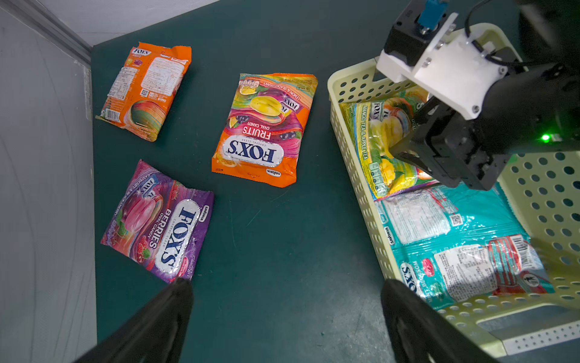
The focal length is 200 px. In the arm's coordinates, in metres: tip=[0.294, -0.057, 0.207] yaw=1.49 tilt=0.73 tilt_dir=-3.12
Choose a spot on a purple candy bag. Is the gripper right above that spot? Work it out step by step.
Purple candy bag: at (158, 226)
Where the gripper would land: (300, 251)
Offset right in the image: about -0.197 m
Offset up in the image: about 0.034 m
Image right, in the arm's axes = (cos(yaw), sin(yaw)) = (cos(1.49), sin(1.49)) = (0.081, 0.997)
Image up, in the arm's axes = (-sin(yaw), cos(yaw)) = (-0.997, 0.081)
Move = offset right * image right + offset up * image up = -0.197 * (0.081, 0.997) + 0.034 * (-0.997, 0.081) = (-0.050, -0.194) m
Goal = tip + move = (0.294, -0.057) + (-0.050, -0.194) = (0.244, -0.251) m
Length of the move = sqrt((-0.050)^2 + (-0.194)^2) = 0.200 m
Lined up (within 0.02 m)? 0.200 >= 0.02, so no
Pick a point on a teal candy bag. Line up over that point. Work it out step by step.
Teal candy bag: at (464, 252)
Where the gripper would land: (300, 251)
Offset right in the image: about 0.207 m
Offset up in the image: about 0.000 m
Image right, in the arm's axes = (cos(yaw), sin(yaw)) = (cos(1.49), sin(1.49)) = (0.081, 0.997)
Image up, in the arm's axes = (-sin(yaw), cos(yaw)) = (-0.997, 0.081)
Move = offset right * image right + offset up * image up = 0.207 * (0.081, 0.997) + 0.000 * (-0.997, 0.081) = (0.017, 0.206) m
Goal = tip + move = (0.294, -0.057) + (0.017, 0.206) = (0.311, 0.149) m
Length of the move = sqrt(0.017^2 + 0.206^2) = 0.207 m
Lined up before the move (within 0.02 m)? 0.207 >= 0.02, so no
